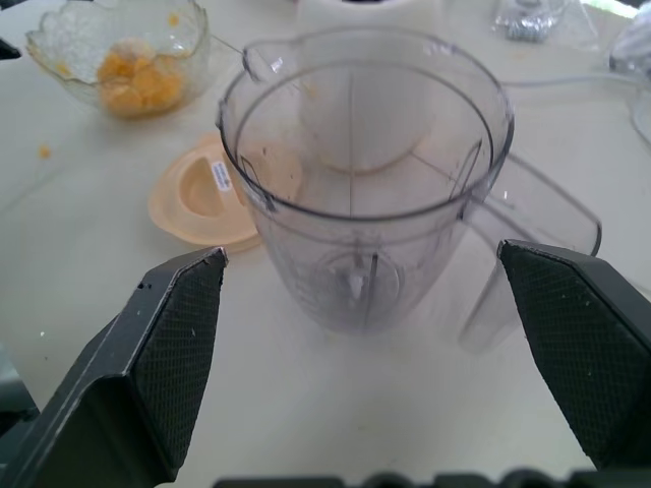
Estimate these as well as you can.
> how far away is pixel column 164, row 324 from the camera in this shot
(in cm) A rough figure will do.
I'd say 6 cm.
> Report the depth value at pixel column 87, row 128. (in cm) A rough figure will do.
About 43 cm.
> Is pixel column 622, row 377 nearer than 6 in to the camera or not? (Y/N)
Y.
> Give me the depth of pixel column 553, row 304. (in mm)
The depth is 78 mm.
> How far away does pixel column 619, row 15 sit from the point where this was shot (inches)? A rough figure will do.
Close to 20 in.
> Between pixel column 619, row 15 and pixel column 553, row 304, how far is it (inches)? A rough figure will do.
It comes to 24 in.
